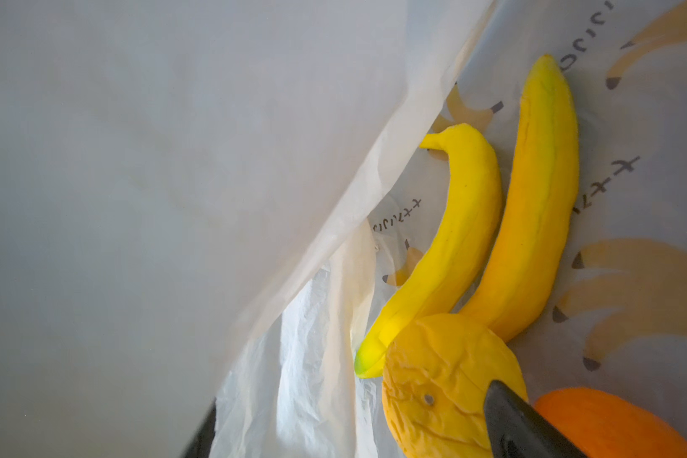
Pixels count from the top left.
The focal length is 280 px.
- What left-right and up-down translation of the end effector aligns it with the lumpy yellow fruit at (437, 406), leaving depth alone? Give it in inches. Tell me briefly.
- Correction is 1.4 inches to the right and 0.7 inches down.
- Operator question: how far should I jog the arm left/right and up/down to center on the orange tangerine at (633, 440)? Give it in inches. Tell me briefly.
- Adjust 3.9 inches to the right and 0.6 inches down.
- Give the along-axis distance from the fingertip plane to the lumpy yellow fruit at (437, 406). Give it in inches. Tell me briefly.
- 0.5 inches.
